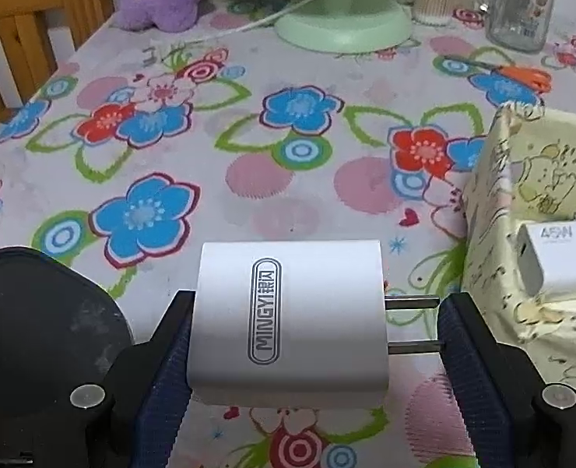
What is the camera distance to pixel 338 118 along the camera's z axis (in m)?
0.422

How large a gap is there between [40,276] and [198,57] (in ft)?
1.483

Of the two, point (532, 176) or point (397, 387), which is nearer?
point (397, 387)

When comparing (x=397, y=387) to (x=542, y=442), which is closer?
(x=542, y=442)

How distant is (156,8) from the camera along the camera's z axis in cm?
55.6

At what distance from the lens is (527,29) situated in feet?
1.587

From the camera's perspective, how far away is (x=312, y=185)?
365 mm

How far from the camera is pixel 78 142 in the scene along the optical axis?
1.382 ft

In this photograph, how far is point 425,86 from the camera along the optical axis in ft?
1.508

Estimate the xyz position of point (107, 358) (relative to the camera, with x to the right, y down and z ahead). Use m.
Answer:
(-0.047, 0.033, 0.115)

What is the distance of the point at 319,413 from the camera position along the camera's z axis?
0.800 ft

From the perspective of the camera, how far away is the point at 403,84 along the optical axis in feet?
1.513

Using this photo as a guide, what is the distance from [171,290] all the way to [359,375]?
0.223 metres

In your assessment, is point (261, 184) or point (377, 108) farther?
point (377, 108)

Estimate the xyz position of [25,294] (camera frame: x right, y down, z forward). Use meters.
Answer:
(-0.077, 0.019, 0.125)

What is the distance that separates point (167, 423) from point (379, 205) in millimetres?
278

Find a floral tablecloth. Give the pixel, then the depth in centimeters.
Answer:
(249,145), 40.4 centimeters

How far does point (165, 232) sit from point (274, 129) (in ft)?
0.466

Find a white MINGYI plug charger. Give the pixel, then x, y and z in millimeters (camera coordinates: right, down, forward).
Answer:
(288, 324), at (0, 20, 108)
